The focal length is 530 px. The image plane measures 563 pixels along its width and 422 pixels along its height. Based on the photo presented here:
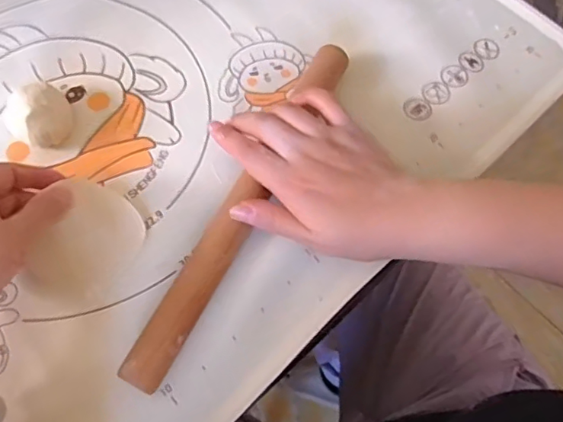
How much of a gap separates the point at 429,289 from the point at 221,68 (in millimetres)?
307

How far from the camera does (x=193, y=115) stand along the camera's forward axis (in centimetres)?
39.7

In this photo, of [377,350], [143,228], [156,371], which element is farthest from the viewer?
[377,350]

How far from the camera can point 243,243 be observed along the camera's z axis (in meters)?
0.345

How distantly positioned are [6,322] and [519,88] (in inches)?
16.01

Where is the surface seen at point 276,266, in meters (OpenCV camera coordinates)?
(-0.003, 0.037, 0.352)

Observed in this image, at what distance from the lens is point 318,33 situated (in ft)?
1.409

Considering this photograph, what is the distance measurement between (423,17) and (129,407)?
1.216 ft

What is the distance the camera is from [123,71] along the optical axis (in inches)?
16.01

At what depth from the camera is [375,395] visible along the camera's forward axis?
1.809 feet

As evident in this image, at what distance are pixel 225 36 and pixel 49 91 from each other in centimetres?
14.2

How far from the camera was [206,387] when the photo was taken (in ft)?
1.065

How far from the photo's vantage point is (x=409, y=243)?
32.2cm

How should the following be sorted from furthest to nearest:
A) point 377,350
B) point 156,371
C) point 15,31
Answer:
point 377,350, point 15,31, point 156,371

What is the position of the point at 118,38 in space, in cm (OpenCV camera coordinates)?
(-12.9, -13.6, 41.5)

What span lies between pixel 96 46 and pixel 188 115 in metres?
0.096

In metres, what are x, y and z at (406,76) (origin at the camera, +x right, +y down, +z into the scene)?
(0.097, -0.105, 0.419)

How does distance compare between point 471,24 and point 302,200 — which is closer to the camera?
point 302,200

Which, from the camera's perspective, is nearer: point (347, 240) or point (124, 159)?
point (347, 240)

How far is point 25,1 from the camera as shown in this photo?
42.5 cm

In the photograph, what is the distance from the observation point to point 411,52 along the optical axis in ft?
1.405

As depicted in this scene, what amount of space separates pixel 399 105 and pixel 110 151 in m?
0.218

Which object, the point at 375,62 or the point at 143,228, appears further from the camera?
the point at 375,62
